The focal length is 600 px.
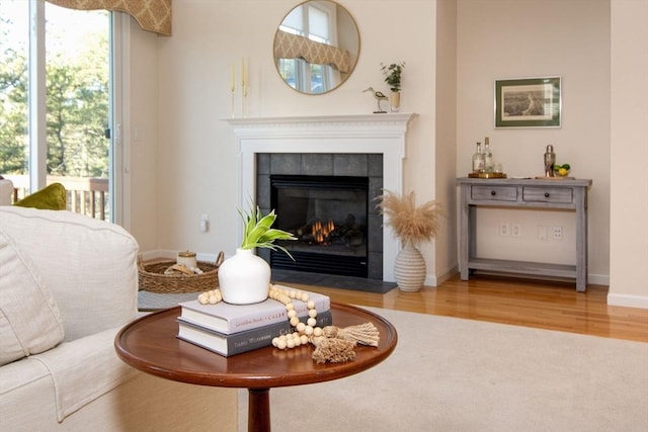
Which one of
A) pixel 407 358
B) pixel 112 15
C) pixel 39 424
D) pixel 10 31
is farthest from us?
pixel 112 15

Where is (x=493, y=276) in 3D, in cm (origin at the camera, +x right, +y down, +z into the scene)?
(142, 51, 502)

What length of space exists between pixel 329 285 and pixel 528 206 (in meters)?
1.63

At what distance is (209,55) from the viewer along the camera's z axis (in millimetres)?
5512

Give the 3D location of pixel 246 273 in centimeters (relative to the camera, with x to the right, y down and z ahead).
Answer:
(-16, 12, 126)

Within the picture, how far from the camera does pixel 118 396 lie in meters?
1.27

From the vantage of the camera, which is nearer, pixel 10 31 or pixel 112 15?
pixel 10 31

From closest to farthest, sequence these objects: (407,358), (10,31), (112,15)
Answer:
(407,358) → (10,31) → (112,15)

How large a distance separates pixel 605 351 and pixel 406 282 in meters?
1.63

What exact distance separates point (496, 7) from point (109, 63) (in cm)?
337

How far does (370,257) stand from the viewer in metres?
4.85

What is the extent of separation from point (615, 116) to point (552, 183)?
0.67 meters

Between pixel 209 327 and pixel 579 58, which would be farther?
pixel 579 58

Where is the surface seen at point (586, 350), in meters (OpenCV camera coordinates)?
(1.33, 0.68, 3.03)

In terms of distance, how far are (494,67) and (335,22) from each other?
1.39m

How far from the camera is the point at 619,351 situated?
301 centimetres

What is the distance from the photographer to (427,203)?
4.46 meters

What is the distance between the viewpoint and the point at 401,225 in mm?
4352

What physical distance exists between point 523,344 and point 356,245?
206cm

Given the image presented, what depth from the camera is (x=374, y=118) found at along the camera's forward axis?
4656mm

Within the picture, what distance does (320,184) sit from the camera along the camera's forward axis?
199 inches

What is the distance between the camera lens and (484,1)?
5098mm
